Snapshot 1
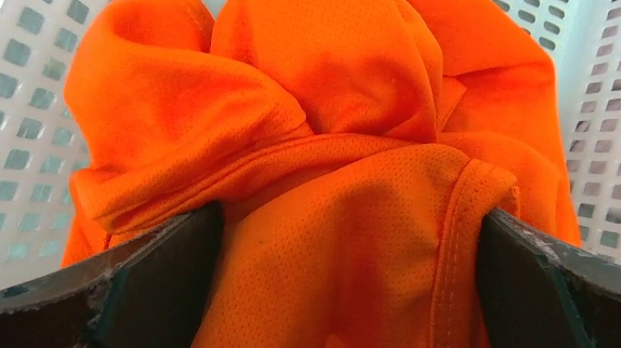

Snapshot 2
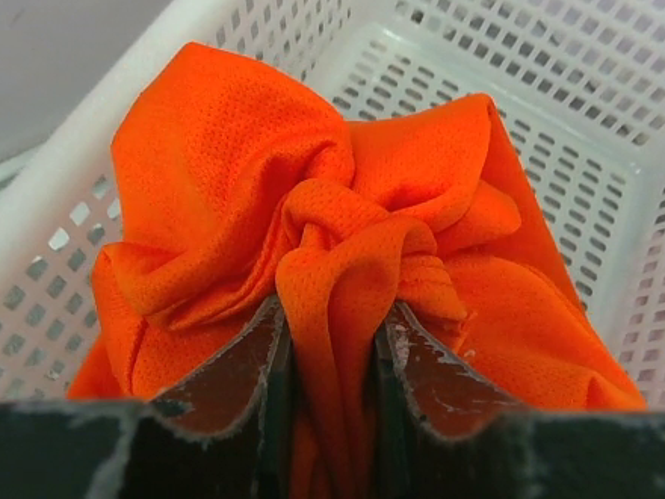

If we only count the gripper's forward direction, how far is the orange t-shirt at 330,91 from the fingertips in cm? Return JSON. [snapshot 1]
{"answer_cm": 1}
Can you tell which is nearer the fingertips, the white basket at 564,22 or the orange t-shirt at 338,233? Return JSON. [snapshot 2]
{"answer": "orange t-shirt"}
